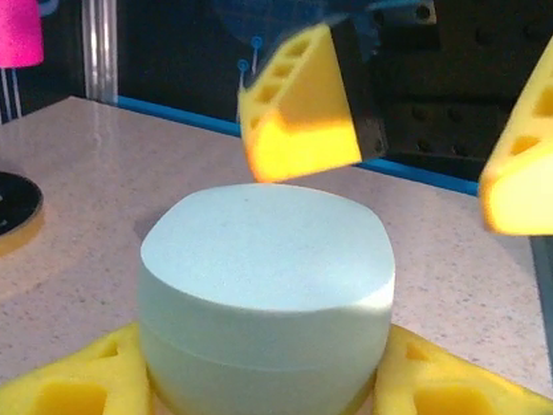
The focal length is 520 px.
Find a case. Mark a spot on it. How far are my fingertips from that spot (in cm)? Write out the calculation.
Where the fingertips would meet: pixel (262, 361), depth ≈ 9.3 cm
Case: pixel (267, 305), depth ≈ 6.3 cm
Forward = object depth - fingertip depth = 6.3 - 9.3 = -3.0 cm
Right of the fingertips ≈ 0.0 cm
Down from the fingertips ≈ -1.8 cm
Distance = √(forward² + right² + down²) = √((-3.0)² + 0.0² + (-1.8)²) = 3.5 cm
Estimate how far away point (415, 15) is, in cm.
19.4
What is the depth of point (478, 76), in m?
0.184
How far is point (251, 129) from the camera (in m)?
0.176
